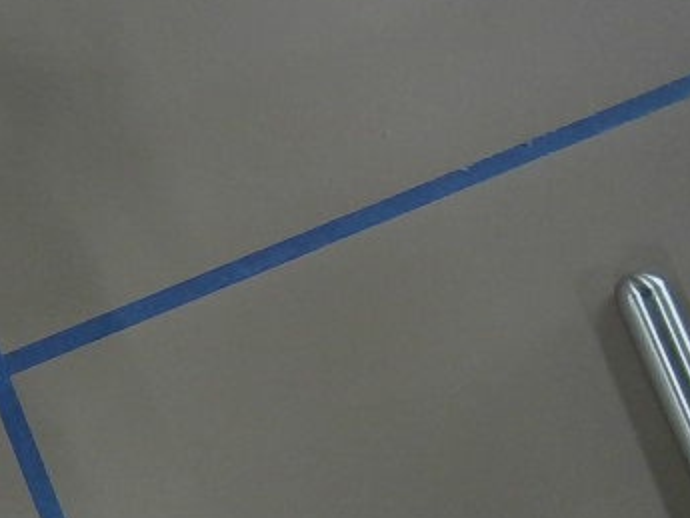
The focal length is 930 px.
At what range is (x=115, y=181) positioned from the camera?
0.421 metres

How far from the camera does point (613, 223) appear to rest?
44.9cm

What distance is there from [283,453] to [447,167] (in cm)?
15.3

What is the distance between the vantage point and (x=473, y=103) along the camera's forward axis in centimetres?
44.5

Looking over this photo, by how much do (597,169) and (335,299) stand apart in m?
0.140

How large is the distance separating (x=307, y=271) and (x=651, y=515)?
0.638 feet

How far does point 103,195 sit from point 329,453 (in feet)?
0.514

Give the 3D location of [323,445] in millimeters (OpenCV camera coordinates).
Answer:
(-10, 85, 424)

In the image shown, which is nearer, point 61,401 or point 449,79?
point 61,401

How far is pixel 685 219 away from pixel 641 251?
0.027 meters

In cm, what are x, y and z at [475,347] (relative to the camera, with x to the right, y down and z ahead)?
(6.0, 4.1, 43.6)

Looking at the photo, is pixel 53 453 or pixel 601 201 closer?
pixel 53 453

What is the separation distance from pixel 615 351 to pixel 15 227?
0.929ft

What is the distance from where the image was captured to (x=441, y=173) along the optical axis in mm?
441

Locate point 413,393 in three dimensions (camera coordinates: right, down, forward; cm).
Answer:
(3.1, 6.2, 43.1)

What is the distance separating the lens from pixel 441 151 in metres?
0.441

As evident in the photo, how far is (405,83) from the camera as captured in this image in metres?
0.442

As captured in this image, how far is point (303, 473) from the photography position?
0.422m

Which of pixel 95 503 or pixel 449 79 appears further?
pixel 449 79

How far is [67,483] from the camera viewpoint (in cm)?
40.9

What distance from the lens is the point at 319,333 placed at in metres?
0.428
